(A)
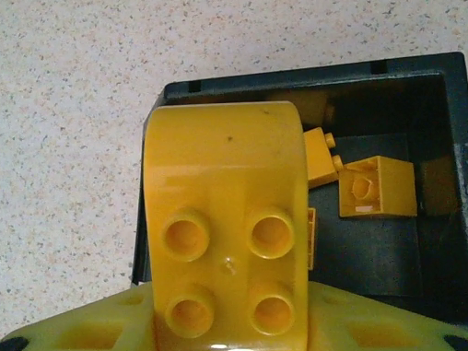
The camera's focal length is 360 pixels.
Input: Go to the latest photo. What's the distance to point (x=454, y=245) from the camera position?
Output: 15.1 cm.
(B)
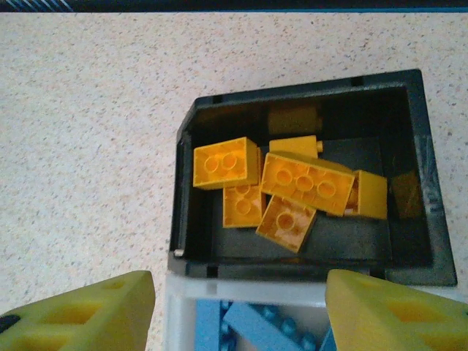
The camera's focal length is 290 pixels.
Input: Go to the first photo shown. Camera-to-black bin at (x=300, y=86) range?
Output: 17.3 cm.
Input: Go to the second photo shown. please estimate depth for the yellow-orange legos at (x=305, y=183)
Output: 20.9 cm.
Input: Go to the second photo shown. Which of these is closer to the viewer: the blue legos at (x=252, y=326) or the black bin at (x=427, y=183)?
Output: The black bin.
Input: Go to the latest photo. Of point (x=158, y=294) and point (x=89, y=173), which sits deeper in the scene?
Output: Point (x=89, y=173).
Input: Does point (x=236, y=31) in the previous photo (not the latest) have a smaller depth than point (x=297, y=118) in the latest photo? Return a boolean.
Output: False
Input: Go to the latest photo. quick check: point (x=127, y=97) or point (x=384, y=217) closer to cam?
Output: Point (x=384, y=217).
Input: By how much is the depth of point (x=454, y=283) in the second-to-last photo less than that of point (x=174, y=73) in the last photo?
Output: 16.0 cm.
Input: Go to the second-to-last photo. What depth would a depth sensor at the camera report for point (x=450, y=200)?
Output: 15.3 cm.
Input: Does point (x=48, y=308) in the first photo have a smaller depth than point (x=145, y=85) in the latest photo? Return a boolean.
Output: True
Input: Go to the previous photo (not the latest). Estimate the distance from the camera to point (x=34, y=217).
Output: 29.0 cm.
